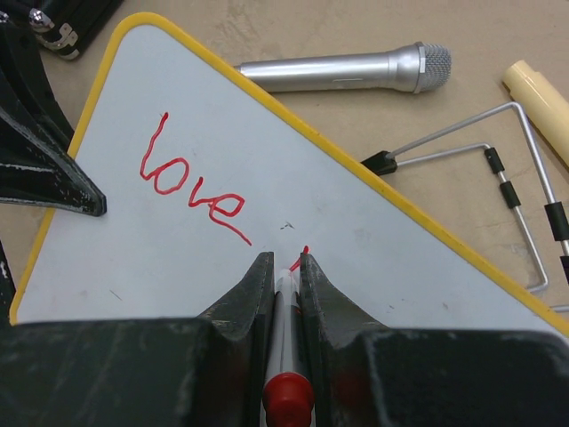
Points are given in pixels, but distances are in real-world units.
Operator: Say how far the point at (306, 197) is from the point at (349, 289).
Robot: 2.2 in or so.
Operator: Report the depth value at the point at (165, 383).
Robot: Depth: 1.2 in.
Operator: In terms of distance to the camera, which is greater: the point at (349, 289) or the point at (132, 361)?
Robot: I think the point at (349, 289).
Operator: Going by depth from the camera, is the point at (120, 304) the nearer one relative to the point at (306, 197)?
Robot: no
